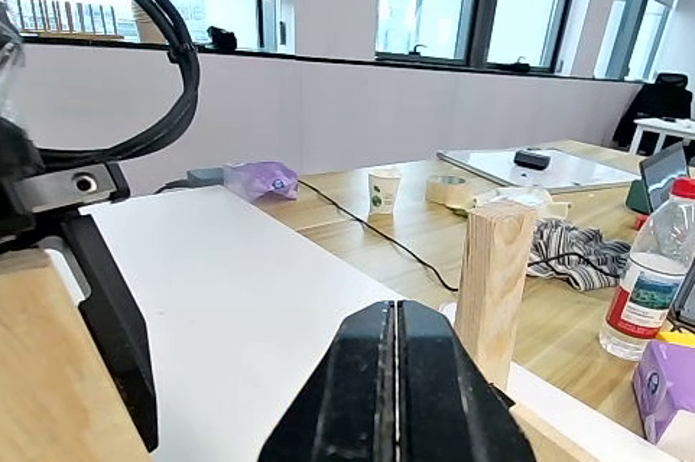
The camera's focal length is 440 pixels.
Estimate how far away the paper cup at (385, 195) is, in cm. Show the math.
Real size ≈ 7.9 cm
Opposite edges: (385, 169), (385, 212)
Apparent size = 212 − 169 = 43 px
Depth = focal length × real size / apparent size = 440 × 7.9 / 43 = 80.8 cm
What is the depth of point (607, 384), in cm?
45.5
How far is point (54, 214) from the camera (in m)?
0.12
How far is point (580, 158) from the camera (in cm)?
122.3
